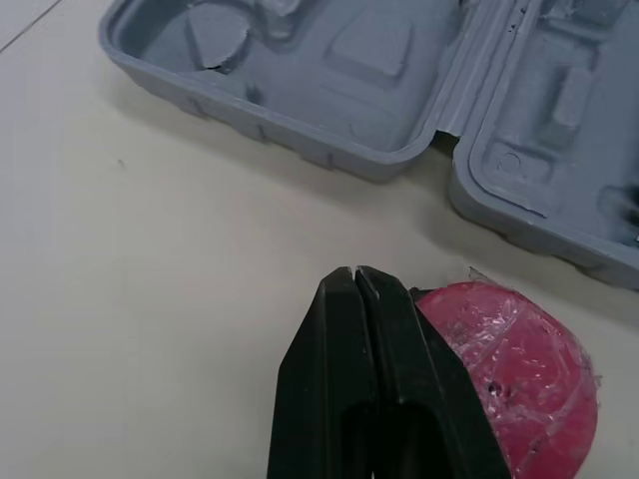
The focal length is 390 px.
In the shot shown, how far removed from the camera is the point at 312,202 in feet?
0.445

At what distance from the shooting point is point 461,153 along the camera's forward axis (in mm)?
115

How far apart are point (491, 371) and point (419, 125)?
7.4 cm

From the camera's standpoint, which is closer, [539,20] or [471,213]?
[471,213]

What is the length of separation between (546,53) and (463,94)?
0.051m

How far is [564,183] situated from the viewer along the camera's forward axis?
0.425 feet

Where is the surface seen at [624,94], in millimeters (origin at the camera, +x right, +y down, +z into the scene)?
(107, -53, 138)

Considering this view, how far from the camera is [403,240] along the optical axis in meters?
0.130

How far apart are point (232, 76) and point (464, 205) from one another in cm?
9.4

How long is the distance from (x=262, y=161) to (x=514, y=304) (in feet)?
0.306

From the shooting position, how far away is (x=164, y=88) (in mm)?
132

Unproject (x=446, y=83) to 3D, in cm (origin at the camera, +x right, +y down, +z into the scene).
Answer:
(3.9, -5.0, 12.3)

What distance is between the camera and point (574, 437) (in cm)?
9.2

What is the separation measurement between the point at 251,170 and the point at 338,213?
35mm

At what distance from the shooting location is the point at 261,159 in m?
0.141

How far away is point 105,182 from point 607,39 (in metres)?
0.191

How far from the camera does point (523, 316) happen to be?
9.9 cm

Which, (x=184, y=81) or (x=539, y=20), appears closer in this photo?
(x=184, y=81)

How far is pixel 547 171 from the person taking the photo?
131 mm

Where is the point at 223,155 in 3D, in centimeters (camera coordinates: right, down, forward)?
(-3.6, -3.1, 14.1)
